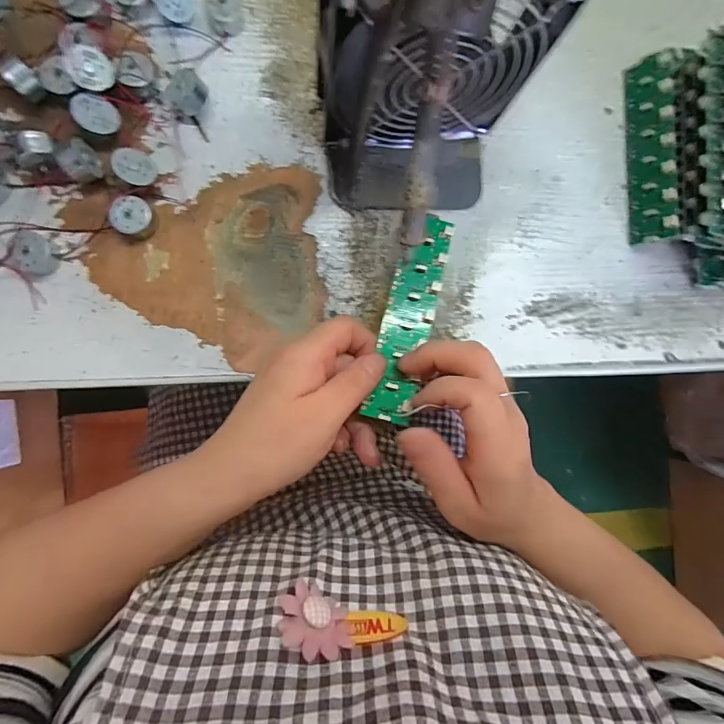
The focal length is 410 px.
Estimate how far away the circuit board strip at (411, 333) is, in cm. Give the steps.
Edges: (436, 215), (384, 422)
Real size ≈ 13.3 cm
Apparent size = √((436 − 384)² + (422 − 215)²) = 213 px
Depth = focal length × real size / apparent size = 410 × 13.3 / 213 = 25.6 cm
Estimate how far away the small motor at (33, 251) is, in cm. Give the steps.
Edges: (7, 261), (59, 261)
Real size ≈ 3.2 cm
Apparent size = 59 − 7 = 52 px
Depth = focal length × real size / apparent size = 410 × 3.2 / 52 = 25.2 cm
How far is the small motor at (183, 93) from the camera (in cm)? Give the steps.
Edges: (186, 67), (186, 117)
Real size ≈ 3.2 cm
Apparent size = 117 − 67 = 50 px
Depth = focal length × real size / apparent size = 410 × 3.2 / 50 = 26.2 cm
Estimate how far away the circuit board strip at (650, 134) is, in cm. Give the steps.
Edges: (653, 53), (652, 241)
Real size ≈ 13.8 cm
Apparent size = √((653 − 652)² + (241 − 53)²) = 188 px
Depth = focal length × real size / apparent size = 410 × 13.8 / 188 = 30.1 cm
